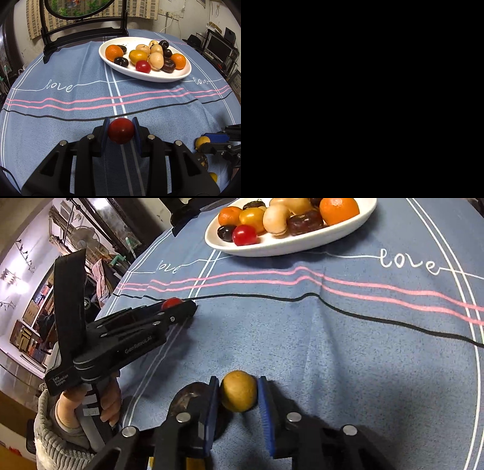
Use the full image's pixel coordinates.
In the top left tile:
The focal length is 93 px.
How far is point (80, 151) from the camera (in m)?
0.056
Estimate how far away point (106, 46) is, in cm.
23.8
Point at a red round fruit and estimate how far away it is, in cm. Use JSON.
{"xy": [120, 130], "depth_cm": 9.3}
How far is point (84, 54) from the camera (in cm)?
25.3
